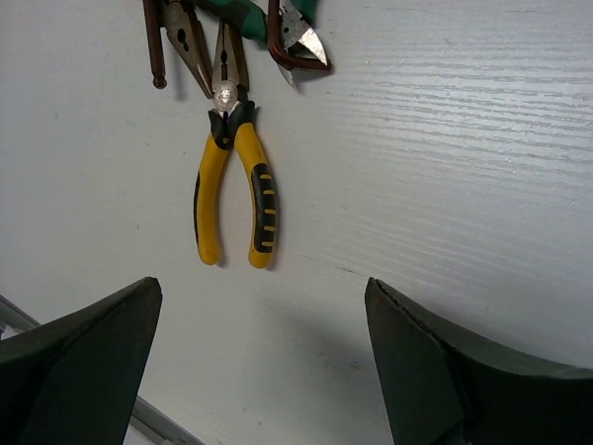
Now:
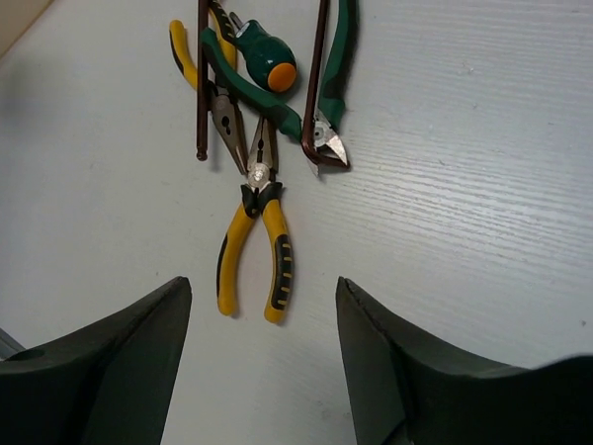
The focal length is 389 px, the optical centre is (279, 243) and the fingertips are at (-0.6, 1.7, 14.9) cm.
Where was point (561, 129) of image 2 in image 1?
out of view
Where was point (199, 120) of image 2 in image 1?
[149, 37]
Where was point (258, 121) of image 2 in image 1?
[218, 28]
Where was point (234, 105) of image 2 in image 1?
[189, 13]
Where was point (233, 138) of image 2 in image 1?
[193, 55]
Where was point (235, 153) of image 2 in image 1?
[197, 73]
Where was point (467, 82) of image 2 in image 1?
out of view
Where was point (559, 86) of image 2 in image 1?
out of view
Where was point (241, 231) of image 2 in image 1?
[215, 167]
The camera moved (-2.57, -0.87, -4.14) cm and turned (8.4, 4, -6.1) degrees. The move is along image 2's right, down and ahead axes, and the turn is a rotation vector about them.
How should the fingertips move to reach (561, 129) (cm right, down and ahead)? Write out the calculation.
Match in image 1: out of view, so can't triangulate
Depth ≈ 20.8 cm
Right of the camera ≈ 15.4 cm
Down from the camera ≈ -6.2 cm
From the fingertips = (right, down, depth) - fingertips = (15.4, -6.2, 20.8) - (-0.6, 1.7, 14.9) = (16.0, -7.9, 5.9) cm
Between the fingers? no
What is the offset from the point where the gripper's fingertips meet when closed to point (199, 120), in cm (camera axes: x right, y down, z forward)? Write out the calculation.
Match in image 1: (149, 37)
Lens distortion: small
With the camera's turn undone = (149, 37) rotated by (-8.4, -4, 6.1) degrees = (147, 88)
Parallax in x = 147 - 199 = -52 px
Pixels from centre = 147 - 279 = -132 px
Depth = (focal length · move right - pixels from centre · move ahead) / parallax = (389 · (-2.57) - (-132) · (-4.14)) / (-52) = (-999.73 - 546.48) / (-52) = -1546.21 / (-52) = 29.7 cm
Right of the camera = (x - centre x) · depth / focal length = (199 - 279) · 29.7 / 389 = -6.1 cm
Down from the camera = (y - centre y) · depth / focal length = (120 - 243) · 29.7 / 389 = -9.4 cm
From the fingertips = (right, down, depth) - fingertips = (-6.1, -9.4, 29.7) - (-0.6, 1.7, 14.9) = (-5.5, -11.1, 14.8) cm
Between the fingers? no
